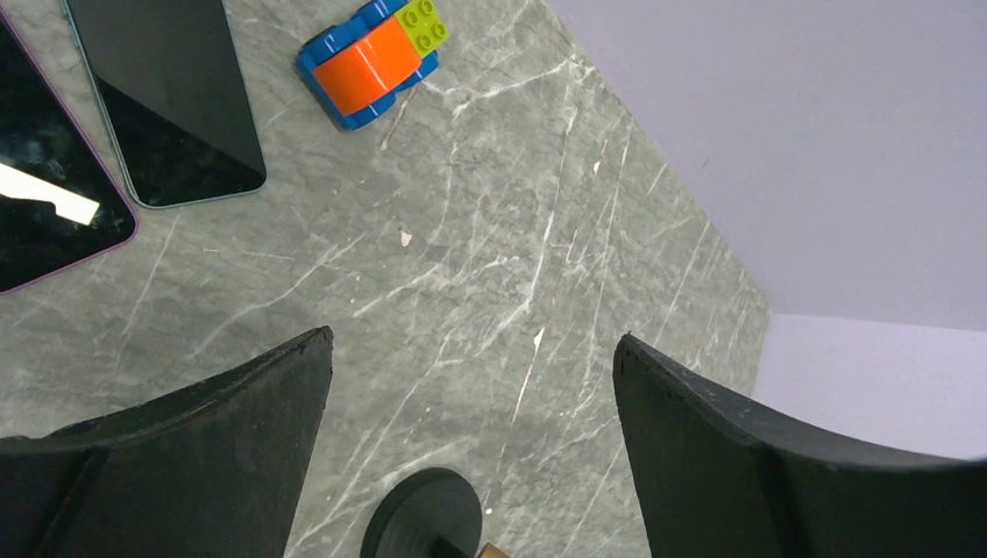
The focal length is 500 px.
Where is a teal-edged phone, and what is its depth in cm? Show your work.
Pixel: (175, 99)
Edges: (100, 111), (241, 74)
Apparent size = sqrt((241 - 100)**2 + (111 - 74)**2) = 146 px
True size ~ 7.2 cm
Depth = focal length * true size / apparent size = 500 * 7.2 / 146 = 24.7 cm
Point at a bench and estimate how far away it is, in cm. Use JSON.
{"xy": [489, 234], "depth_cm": 43.3}
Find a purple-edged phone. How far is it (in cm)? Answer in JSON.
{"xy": [47, 198], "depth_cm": 23.3}
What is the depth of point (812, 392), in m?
0.876
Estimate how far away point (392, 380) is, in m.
0.374
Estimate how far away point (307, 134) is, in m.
0.319
